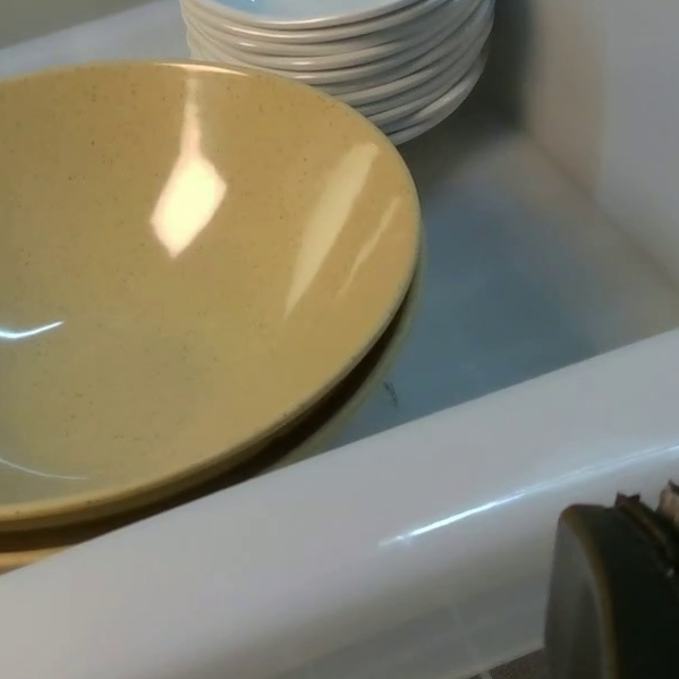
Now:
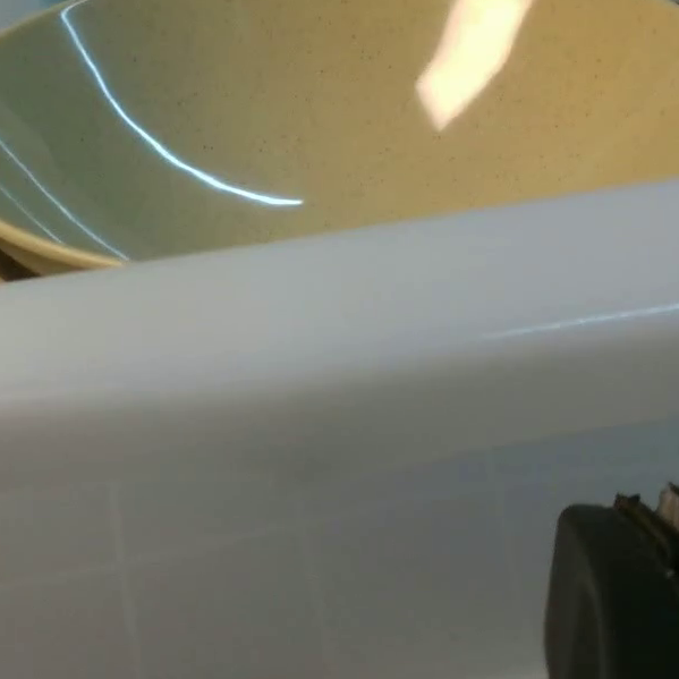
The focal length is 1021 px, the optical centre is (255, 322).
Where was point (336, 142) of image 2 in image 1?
[94, 244]
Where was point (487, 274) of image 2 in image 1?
[183, 584]
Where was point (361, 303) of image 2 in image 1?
[91, 630]
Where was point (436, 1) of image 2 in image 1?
[161, 105]
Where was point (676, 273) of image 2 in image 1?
[314, 562]
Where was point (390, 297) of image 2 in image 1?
[112, 621]
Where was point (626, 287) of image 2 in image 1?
[280, 582]
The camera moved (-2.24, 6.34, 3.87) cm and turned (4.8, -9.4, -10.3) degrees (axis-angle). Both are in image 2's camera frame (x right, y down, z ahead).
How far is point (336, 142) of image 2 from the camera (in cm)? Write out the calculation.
Match in image 1: (94, 244)
Lens distortion: small
With the camera's turn undone = (94, 244) rotated by (-4.8, 9.4, 10.3) degrees = (271, 318)
Parallax in y = 318 − 142 = 176 px
Pixels from centre = 318 − 322 = -4 px
Depth = (focal length × move down − pixels from centre × move ahead) ÷ parallax = (1021 × 6.34 − (-4) × 3.87) ÷ 176 = (6473.14 − (-15.48)) ÷ 176 = 6488.62 ÷ 176 = 36.9 cm
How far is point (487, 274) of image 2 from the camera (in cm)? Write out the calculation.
Match in image 1: (183, 584)
Lens distortion: small
With the camera's turn undone = (183, 584) rotated by (-4.8, 9.4, 10.3) degrees = (296, 674)
Parallax in y = 674 − 274 = 400 px
Pixels from centre = 674 − 322 = 352 px
Depth = (focal length × move down − pixels from centre × move ahead) ÷ parallax = (1021 × 6.34 − 352 × 3.87) ÷ 400 = (6473.14 − 1362.24) ÷ 400 = 5110.9 ÷ 400 = 12.8 cm
